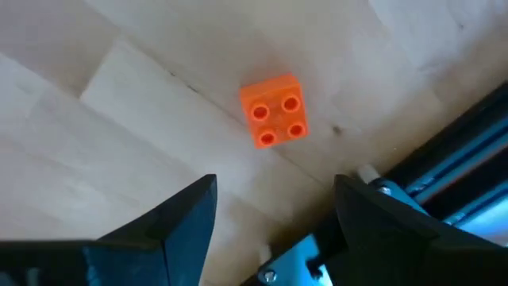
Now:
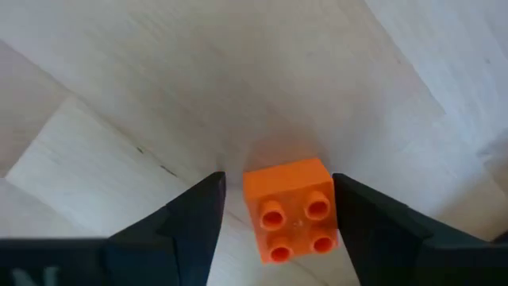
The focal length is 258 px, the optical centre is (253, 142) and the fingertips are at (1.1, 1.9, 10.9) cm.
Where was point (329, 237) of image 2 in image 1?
[300, 124]
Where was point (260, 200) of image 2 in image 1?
[251, 101]
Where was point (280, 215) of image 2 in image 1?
[265, 109]
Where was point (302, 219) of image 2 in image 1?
[281, 113]
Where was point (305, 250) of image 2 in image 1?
[285, 135]
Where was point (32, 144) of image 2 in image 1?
[96, 74]
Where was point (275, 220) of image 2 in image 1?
[261, 114]
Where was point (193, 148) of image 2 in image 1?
[208, 71]
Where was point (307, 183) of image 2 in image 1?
[282, 87]
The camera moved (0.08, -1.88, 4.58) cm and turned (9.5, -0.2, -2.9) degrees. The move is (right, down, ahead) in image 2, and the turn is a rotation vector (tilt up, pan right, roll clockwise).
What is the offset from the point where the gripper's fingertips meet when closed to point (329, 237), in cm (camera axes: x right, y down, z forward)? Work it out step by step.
Same point in image 1: (300, 124)
Lens distortion: small
Corrected for the turn = (300, 124) rotated by (-9.5, 0.2, 2.9) degrees = (301, 169)
Parallax in y = 169 - 237 = -68 px
Pixels from centre = 169 - 142 = 27 px
Depth = (focal length × move down - pixels from centre × move ahead) / parallax = (258 × (-1.88) - 27 × 4.58) / (-68) = (-485.04 - 123.66) / (-68) = -608.7 / (-68) = 9.0 cm
Right of the camera = (x - centre x) × depth / focal length = (329 - 253) × 9.0 / 258 = 2.7 cm
Down from the camera = (y - centre y) × depth / focal length = (237 - 142) × 9.0 / 258 = 3.3 cm
From the fingertips = (right, down, depth) - fingertips = (2.7, 3.3, 9.0) - (1.1, 1.9, 10.9) = (1.6, 1.4, -1.9) cm
Between the fingers? yes
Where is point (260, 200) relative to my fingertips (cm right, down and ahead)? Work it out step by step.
Same point in image 1: (251, 101)
Lens distortion: small
Corrected for the turn = (251, 101) rotated by (-9.5, 0.2, 2.9) degrees = (253, 144)
Parallax in y = 144 - 200 = -56 px
Pixels from centre = 144 - 142 = 2 px
Depth = (focal length × move down - pixels from centre × move ahead) / parallax = (258 × (-1.88) - 2 × 4.58) / (-56) = (-485.04 - 9.16) / (-56) = -494.2 / (-56) = 8.8 cm
Right of the camera = (x - centre x) × depth / focal length = (260 - 253) × 8.8 / 258 = 0.2 cm
Down from the camera = (y - centre y) × depth / focal length = (200 - 142) × 8.8 / 258 = 2.0 cm
From the fingertips = (right, down, depth) - fingertips = (0.2, 2.0, 8.8) - (1.1, 1.9, 10.9) = (-0.9, 0.1, -2.1) cm
Between the fingers? yes
